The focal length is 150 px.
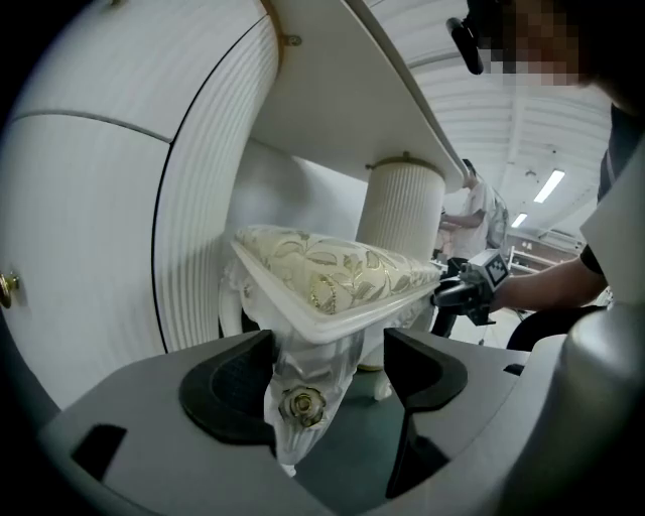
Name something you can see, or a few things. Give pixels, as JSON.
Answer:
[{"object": "gold carved rose", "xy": [303, 406]}, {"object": "table", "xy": [343, 92]}]

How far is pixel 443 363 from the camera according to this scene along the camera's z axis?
48mm
